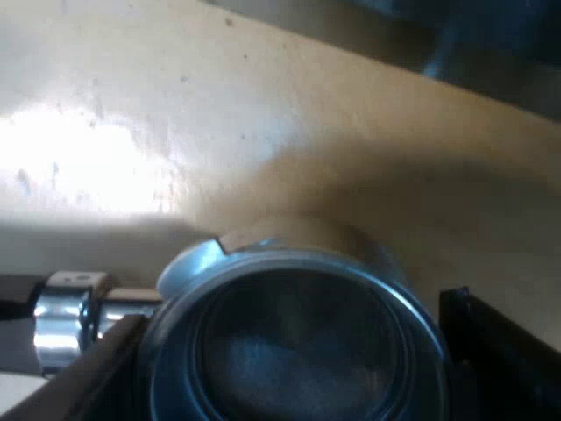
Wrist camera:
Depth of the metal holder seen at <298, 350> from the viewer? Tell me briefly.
125 millimetres.
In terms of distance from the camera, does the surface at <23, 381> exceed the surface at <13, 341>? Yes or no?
Yes.
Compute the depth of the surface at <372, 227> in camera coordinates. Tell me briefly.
146 millimetres or so.
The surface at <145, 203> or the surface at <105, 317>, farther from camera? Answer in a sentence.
The surface at <145, 203> sits farther back.
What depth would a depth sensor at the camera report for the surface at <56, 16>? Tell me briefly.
Approximately 139 millimetres.
